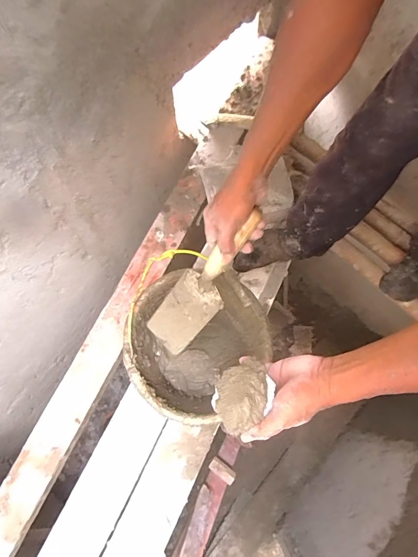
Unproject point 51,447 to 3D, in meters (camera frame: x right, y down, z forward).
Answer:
(-0.355, 0.380, 0.788)

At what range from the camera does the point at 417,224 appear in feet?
3.146

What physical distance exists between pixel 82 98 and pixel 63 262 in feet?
1.542

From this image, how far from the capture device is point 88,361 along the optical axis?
844 millimetres

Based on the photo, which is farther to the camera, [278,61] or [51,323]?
[51,323]

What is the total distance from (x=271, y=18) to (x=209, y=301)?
0.897m

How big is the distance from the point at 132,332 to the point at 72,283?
573 millimetres

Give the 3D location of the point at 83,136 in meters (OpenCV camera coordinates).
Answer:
(-0.262, -0.297, 0.731)

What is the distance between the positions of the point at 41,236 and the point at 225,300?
47.8 centimetres

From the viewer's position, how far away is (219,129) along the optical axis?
964 mm

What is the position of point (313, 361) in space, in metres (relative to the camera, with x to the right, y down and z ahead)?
(0.133, 0.105, 0.444)

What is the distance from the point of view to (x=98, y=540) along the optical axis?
0.705m

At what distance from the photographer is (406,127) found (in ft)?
1.423

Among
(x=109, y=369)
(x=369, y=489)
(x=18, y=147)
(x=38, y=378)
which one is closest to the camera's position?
(x=18, y=147)

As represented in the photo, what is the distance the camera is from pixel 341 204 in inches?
23.37

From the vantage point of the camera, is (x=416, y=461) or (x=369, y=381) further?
(x=416, y=461)

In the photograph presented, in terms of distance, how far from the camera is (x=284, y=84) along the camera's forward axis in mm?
402

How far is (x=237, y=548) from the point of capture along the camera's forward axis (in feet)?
6.584

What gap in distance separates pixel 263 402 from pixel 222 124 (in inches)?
31.15

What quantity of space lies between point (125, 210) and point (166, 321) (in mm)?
580

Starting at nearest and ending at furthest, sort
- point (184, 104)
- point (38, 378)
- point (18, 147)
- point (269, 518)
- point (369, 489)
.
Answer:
point (18, 147)
point (184, 104)
point (38, 378)
point (369, 489)
point (269, 518)

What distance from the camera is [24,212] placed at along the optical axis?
29.09 inches

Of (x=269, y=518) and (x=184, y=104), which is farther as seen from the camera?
(x=269, y=518)
